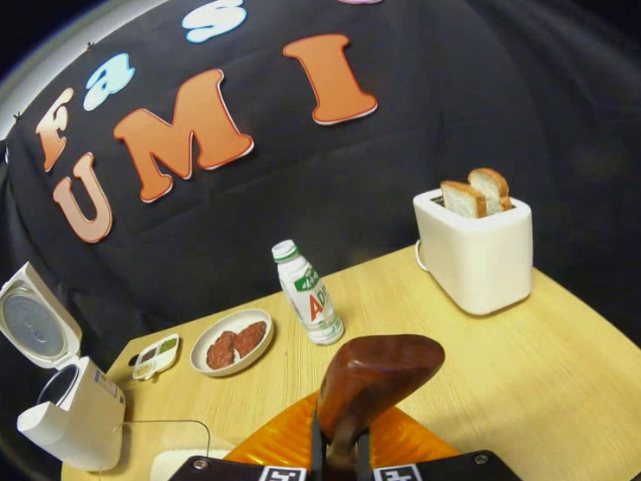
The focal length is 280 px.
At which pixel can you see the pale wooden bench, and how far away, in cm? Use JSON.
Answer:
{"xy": [558, 368], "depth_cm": 19.8}

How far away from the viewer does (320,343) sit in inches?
16.84

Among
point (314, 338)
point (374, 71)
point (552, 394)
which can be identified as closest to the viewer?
point (552, 394)

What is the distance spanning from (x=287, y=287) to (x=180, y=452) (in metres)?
0.367

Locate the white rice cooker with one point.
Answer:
(73,413)

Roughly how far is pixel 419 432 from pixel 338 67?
74.3 cm

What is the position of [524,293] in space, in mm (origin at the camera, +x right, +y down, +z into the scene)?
(296, 79, 314)

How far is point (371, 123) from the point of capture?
608mm

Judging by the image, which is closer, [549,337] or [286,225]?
[549,337]

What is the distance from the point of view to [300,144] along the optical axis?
62.8 centimetres

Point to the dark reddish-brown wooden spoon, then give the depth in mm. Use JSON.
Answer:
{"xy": [376, 373], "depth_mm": 65}

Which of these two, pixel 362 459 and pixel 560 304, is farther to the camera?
pixel 560 304

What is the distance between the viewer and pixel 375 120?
1.986ft

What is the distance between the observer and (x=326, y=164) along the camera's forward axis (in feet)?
2.126

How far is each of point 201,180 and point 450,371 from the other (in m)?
0.701

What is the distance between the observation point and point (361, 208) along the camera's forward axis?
690mm

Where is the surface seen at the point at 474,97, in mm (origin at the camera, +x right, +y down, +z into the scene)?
(396, -452, 560)

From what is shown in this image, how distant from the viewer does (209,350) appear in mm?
510

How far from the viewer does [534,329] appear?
0.274m

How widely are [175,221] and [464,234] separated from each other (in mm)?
699
